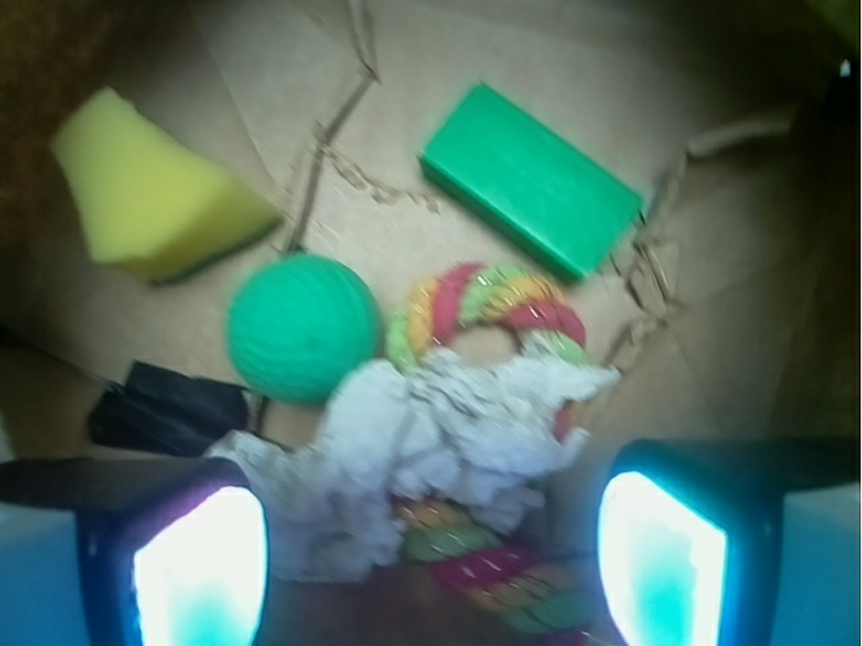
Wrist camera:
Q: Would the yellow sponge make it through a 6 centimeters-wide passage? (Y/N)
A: Y
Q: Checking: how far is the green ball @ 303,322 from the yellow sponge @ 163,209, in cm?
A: About 5.0 centimeters, straight-line.
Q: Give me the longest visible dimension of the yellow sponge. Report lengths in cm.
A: I make the yellow sponge about 5.7 centimeters.
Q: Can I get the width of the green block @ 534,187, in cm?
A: It's about 3.1 centimeters across.
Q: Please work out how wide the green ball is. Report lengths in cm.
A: Somewhere near 3.8 centimeters.
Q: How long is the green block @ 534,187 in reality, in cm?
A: Probably 5.9 centimeters.
